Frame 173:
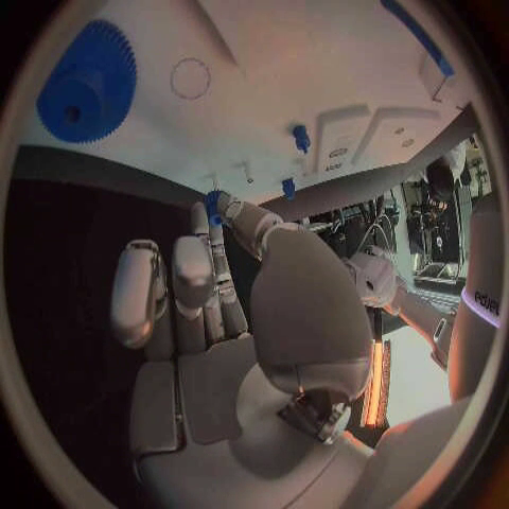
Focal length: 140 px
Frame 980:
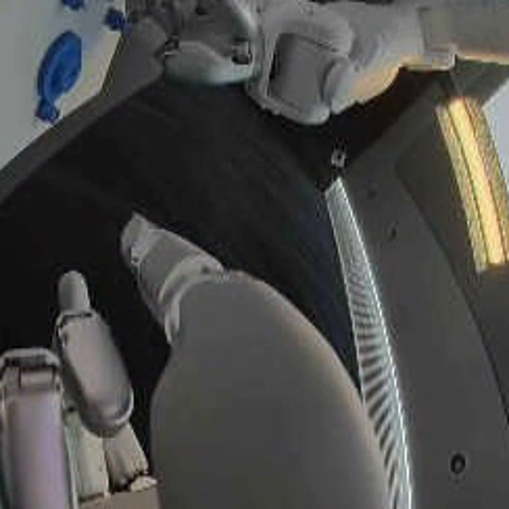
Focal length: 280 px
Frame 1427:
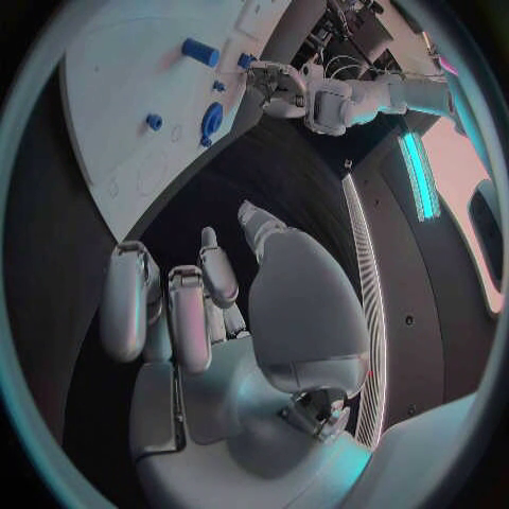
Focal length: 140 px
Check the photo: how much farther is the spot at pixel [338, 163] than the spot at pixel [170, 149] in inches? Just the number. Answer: 73.0
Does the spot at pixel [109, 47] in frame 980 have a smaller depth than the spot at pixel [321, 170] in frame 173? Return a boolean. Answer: false
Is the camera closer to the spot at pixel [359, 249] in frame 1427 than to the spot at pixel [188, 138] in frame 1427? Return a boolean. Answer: false
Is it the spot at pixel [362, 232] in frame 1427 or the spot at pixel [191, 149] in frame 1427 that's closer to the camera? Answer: spot at pixel [191, 149] in frame 1427
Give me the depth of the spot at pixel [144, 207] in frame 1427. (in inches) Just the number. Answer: 7.8
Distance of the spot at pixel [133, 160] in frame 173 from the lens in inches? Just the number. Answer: 3.6
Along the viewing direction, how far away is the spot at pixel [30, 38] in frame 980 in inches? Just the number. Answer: 6.1
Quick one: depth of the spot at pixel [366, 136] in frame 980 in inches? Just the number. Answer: 108.2
